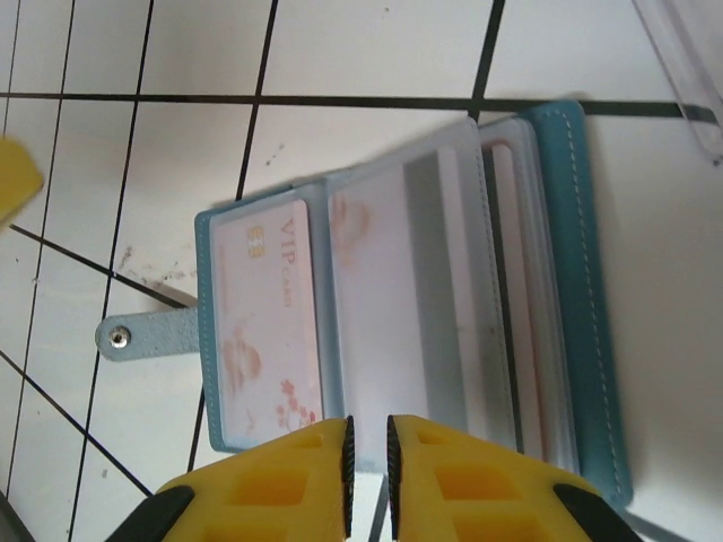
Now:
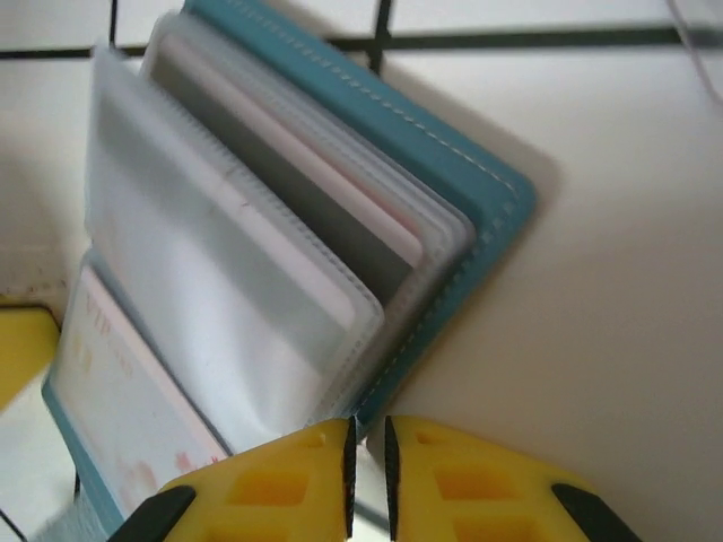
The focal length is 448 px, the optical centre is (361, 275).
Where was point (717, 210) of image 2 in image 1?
[704, 217]
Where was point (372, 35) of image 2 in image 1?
[470, 97]
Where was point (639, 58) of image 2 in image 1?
[654, 122]
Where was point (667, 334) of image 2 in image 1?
[672, 296]
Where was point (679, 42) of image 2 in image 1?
[679, 113]
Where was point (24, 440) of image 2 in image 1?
[146, 402]
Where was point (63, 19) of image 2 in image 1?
[217, 74]
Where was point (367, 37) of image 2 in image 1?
[467, 100]
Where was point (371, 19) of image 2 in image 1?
[470, 88]
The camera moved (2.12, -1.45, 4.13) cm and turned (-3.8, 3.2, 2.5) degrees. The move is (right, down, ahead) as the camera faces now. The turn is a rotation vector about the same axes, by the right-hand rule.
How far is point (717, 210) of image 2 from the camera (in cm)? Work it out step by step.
Same point in image 1: (704, 217)
Lens distortion: small
Without the rotation = (704, 217) rotated by (3.8, -3.2, -2.5) degrees = (666, 175)
Parallax in x = 666 - 717 = -51 px
Pixels from centre = 666 - 361 = 305 px
Depth = (focal length * move right - pixels from centre * move ahead) / parallax = (448 * 2.12 - 305 * 4.13) / (-51) = (949.76 - 1259.65) / (-51) = -309.89 / (-51) = 6.1 cm
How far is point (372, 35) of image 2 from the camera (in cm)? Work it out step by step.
Same point in image 1: (470, 97)
Lens distortion: small
Without the rotation = (470, 97) rotated by (3.8, -3.2, -2.5) degrees = (438, 60)
Parallax in x = 438 - 372 = 66 px
Pixels from centre = 438 - 361 = 77 px
Depth = (focal length * move right - pixels from centre * move ahead) / parallax = (448 * 2.12 - 77 * 4.13) / 66 = (949.76 - 318.01) / 66 = 631.75 / 66 = 9.6 cm
